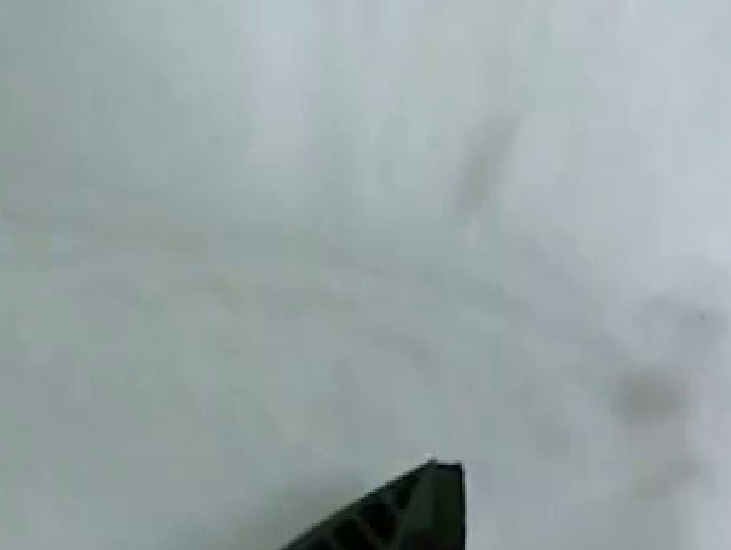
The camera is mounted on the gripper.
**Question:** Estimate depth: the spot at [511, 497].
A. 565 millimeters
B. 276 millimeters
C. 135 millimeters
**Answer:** C.

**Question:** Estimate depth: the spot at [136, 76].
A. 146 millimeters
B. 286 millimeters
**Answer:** A.

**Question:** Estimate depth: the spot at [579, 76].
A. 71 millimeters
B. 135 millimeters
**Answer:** B.

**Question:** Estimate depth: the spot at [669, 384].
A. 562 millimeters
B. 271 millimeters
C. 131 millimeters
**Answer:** C.

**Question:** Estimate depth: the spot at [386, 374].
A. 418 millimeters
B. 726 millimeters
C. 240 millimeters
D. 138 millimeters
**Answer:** D.

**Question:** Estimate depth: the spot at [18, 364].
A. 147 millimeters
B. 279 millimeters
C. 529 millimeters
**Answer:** A.

